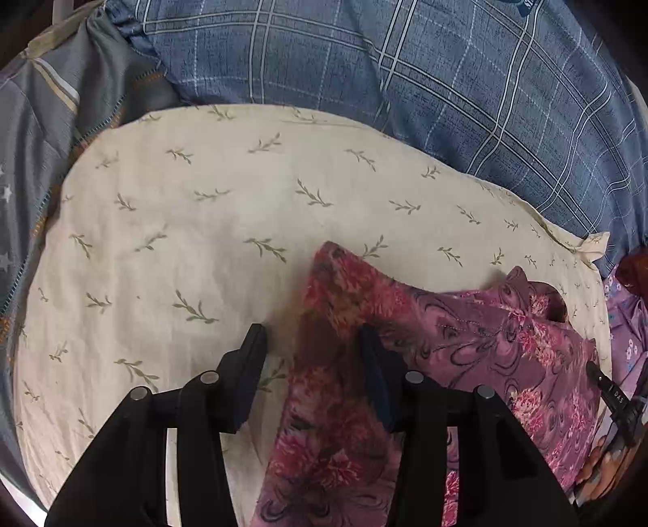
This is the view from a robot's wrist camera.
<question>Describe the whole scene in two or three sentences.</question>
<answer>Several patterned fabrics lie close together, including a cream one with small green leaf sprigs, a blue plaid one and a grey-blue one at the left. A mauve-pink floral cloth rests over the cream fabric. Black gripper jaws reach in from the bottom, with two of them in front of the floral cloth and two in front of the cream fabric.</answer>
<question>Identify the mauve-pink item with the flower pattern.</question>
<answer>It is a piece of soft floral cloth.</answer>
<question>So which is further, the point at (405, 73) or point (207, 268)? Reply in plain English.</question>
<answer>Looks like the point at (405, 73).</answer>
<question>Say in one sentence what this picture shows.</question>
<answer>It shows black gripper jaws reaching toward a mauve-pink floral cloth and a cream leaf-print fabric, with blue plaid fabric behind them.</answer>
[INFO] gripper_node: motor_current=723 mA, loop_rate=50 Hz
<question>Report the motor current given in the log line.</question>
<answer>723 mA</answer>
